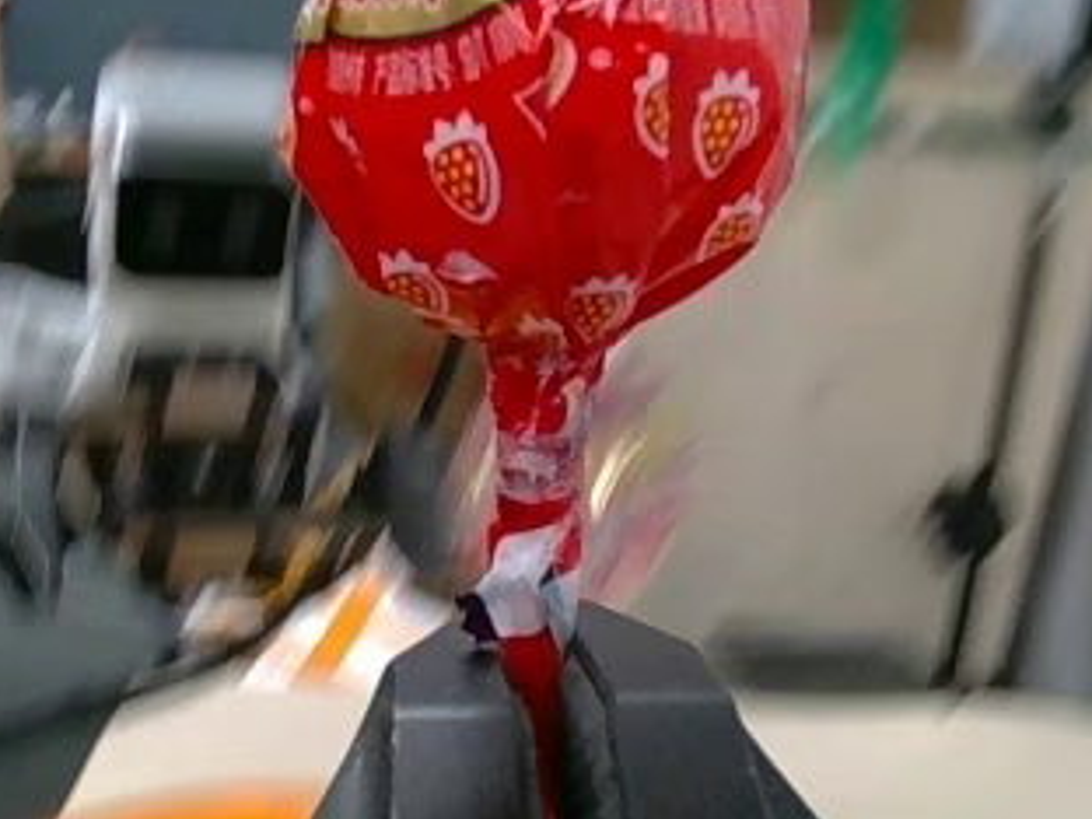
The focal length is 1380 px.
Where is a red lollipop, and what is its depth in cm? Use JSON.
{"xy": [554, 29], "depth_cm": 9.1}
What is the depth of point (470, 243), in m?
0.10
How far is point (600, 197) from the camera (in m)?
0.10
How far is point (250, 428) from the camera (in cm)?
31.6
